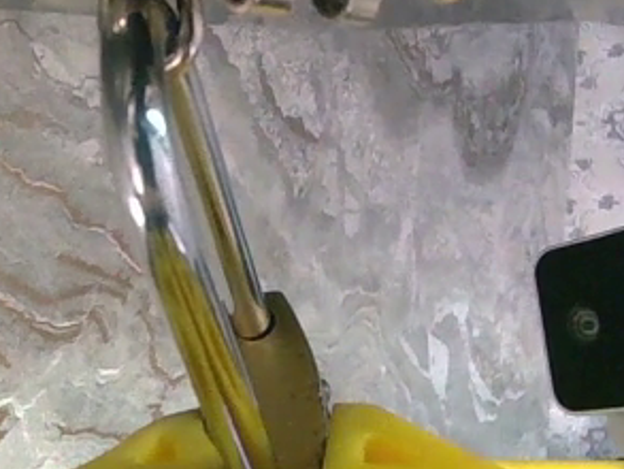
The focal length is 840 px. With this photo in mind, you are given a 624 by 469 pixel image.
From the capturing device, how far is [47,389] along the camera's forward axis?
0.15m

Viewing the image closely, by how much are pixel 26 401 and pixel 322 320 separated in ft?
0.38

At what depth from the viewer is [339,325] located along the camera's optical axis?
0.26 meters

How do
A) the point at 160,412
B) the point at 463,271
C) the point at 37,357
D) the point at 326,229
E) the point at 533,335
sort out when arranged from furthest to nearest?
the point at 533,335
the point at 463,271
the point at 326,229
the point at 160,412
the point at 37,357

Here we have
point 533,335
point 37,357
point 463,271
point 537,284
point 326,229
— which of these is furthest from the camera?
point 533,335

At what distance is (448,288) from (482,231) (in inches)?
1.89

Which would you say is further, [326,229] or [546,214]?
[546,214]

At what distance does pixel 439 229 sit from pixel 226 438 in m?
0.27

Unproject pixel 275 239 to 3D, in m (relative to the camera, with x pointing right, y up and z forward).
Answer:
(-0.010, -0.001, 0.223)

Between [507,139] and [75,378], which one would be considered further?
[507,139]

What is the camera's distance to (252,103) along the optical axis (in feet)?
0.68

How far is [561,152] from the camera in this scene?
0.53m

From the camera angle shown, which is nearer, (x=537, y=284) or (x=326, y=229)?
(x=537, y=284)

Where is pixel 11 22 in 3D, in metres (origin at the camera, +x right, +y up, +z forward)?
(-0.051, 0.036, 0.136)

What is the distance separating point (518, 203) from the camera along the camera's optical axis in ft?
1.47

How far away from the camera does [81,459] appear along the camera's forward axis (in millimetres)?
164

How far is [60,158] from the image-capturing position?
149 millimetres

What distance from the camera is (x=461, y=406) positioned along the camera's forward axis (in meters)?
0.38

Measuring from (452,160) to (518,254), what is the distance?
126 millimetres

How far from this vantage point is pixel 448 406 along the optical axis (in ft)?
1.20

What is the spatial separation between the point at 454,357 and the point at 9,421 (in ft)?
0.81

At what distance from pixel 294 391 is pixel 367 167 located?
19.1 centimetres

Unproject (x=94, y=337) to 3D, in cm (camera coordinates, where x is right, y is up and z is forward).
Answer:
(-4.2, -2.0, 16.3)
